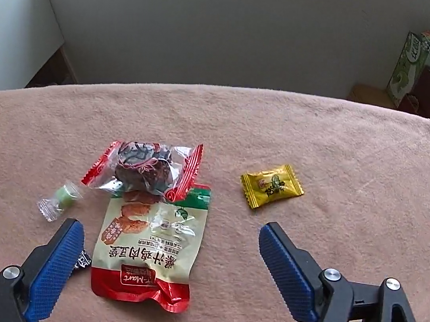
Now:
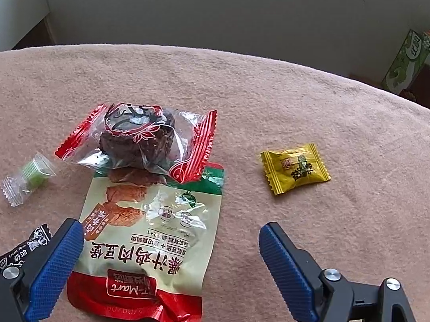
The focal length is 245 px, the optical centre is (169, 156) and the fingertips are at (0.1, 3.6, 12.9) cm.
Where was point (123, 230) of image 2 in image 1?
[133, 236]
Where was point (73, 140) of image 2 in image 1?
[94, 170]
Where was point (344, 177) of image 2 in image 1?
[317, 191]
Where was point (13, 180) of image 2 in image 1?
[48, 201]
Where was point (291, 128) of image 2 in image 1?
[271, 152]
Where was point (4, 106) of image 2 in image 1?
[35, 140]
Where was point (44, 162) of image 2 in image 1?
[72, 187]
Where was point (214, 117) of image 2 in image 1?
[201, 149]
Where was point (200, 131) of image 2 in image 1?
[189, 161]
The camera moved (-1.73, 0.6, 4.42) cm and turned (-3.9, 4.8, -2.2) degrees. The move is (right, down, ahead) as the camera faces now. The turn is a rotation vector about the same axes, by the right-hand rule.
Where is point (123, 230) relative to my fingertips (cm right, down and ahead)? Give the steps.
Match in image 1: (133, 236)
Lens distortion: too large to triangulate
Estimated depth ≈ 11.5 cm
Right of the camera ≈ -2.3 cm
Down from the camera ≈ 3.6 cm
From the fingertips = (right, down, depth) − fingertips = (-2.3, 3.6, 11.5) − (0.1, 3.6, 12.9) = (-2.4, 0.0, -1.4) cm
Would closing now pinch that exact spot? maybe
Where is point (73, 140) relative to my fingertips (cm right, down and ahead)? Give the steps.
Match in image 1: (94, 170)
Lens distortion: too large to triangulate
Estimated depth ≈ 13.9 cm
Right of the camera ≈ -5.8 cm
Down from the camera ≈ -1.0 cm
From the fingertips = (right, down, depth) − fingertips = (-5.8, -1.0, 13.9) − (0.1, 3.6, 12.9) = (-5.9, -4.6, 1.0) cm
Would closing now pinch that exact spot? no
